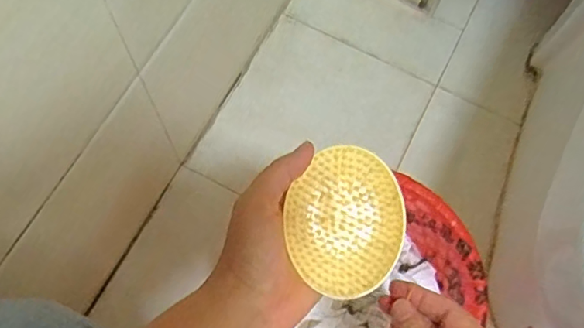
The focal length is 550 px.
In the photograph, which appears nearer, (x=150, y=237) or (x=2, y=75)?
(x=2, y=75)

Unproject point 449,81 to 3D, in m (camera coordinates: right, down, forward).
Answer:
(0.257, -0.135, 0.891)

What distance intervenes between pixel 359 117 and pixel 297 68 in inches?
4.98

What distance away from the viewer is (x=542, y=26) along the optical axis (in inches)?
36.29

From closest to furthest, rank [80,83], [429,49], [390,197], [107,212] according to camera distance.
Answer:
1. [390,197]
2. [80,83]
3. [107,212]
4. [429,49]

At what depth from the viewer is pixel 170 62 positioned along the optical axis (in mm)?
599

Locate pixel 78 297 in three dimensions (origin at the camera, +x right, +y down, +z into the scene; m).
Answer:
(-0.279, 0.174, 0.713)

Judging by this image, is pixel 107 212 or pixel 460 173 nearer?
pixel 107 212

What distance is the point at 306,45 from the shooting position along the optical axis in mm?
894

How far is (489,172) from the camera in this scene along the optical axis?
0.848m

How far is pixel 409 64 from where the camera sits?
2.969ft

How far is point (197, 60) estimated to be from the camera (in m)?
0.680

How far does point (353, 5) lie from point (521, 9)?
28.8 cm

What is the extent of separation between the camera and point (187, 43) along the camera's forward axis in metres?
0.623

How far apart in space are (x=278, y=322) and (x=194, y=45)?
41.1cm

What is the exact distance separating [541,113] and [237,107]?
0.466m

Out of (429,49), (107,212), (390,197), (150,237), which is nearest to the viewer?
(390,197)

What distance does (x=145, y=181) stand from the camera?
725 millimetres

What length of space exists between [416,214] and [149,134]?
0.325 m

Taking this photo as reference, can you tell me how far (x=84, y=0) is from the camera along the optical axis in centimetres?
40.8

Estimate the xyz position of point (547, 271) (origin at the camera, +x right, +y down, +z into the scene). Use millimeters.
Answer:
(230, 97, 491)

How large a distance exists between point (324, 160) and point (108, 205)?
1.261 ft
